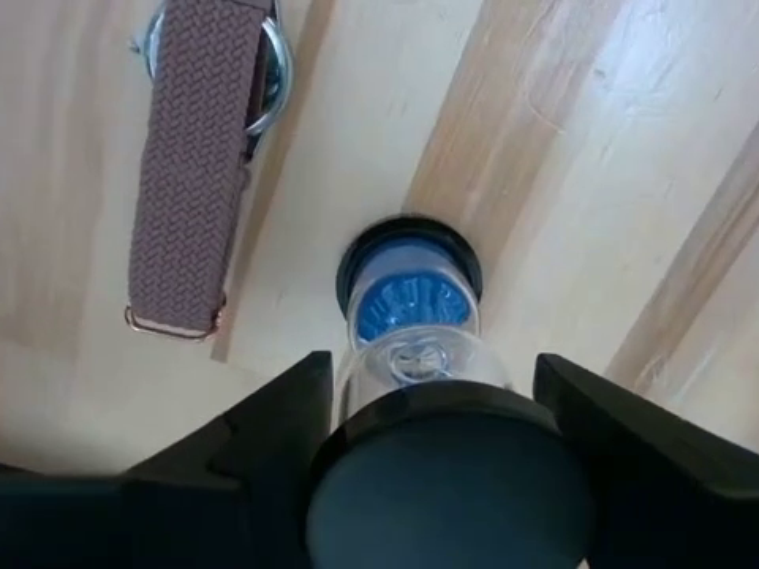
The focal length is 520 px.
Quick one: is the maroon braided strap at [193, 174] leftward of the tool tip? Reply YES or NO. YES.
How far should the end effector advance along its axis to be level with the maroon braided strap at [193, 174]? 3.9 cm.
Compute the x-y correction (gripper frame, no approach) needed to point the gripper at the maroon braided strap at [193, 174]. Left by 6.0 cm and up by 3.6 cm.
